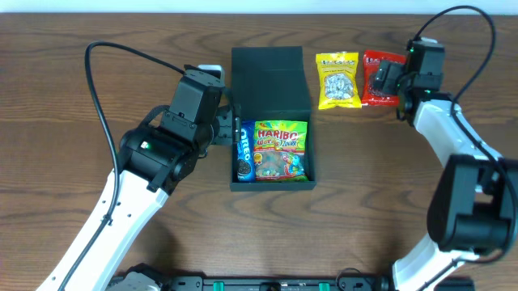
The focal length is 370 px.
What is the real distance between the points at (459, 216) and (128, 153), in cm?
42.3
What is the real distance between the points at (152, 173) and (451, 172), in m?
0.374
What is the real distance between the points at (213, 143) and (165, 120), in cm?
14.3
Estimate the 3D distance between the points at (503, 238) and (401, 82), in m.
0.394
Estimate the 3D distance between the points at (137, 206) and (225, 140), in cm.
22.2
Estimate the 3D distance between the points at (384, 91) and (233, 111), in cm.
41.1
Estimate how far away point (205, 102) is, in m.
0.485
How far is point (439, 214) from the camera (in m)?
0.496
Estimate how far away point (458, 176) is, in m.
0.465
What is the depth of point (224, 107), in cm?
59.3
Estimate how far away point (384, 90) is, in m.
0.833
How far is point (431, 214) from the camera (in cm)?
52.0
